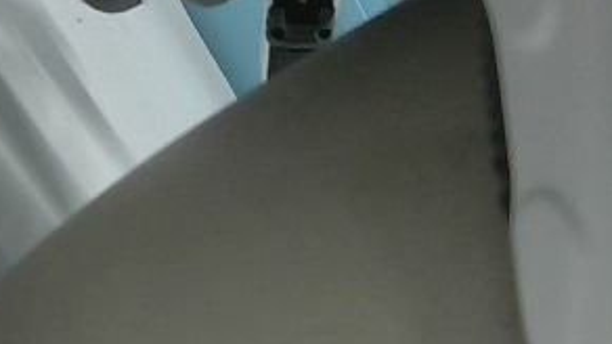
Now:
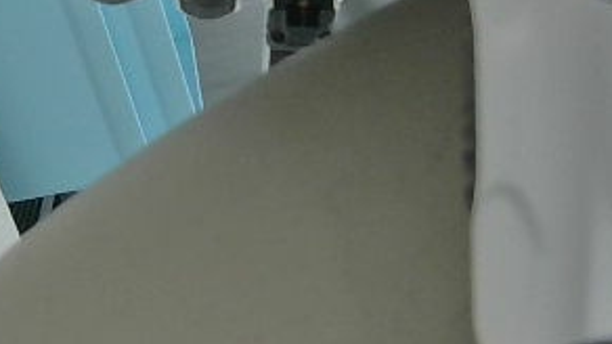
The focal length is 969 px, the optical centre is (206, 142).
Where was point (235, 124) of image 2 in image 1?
moved
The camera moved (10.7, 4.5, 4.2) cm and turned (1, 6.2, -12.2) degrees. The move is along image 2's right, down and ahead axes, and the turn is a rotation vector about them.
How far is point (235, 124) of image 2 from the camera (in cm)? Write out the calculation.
In image 1: it moved, so can't triangulate
Depth ≈ 11.1 cm
